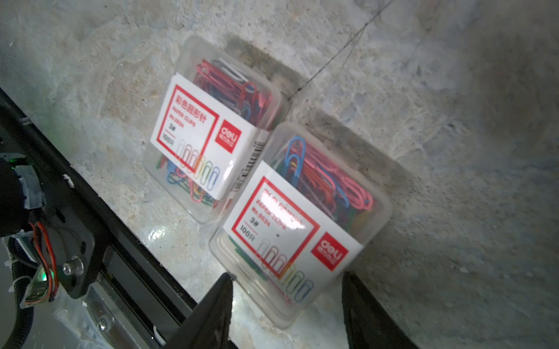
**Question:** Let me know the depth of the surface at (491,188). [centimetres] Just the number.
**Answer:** 7.7

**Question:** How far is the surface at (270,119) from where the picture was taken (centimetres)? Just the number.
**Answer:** 9.0

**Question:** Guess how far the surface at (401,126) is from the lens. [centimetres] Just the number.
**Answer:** 8.7

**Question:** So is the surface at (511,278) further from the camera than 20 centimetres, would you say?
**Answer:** No

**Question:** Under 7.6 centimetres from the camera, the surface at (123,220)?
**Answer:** No

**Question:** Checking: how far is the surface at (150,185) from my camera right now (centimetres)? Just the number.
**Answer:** 13.8

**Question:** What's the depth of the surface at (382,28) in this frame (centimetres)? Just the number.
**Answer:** 8.6

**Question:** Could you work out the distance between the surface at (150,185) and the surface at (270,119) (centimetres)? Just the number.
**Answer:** 10.5

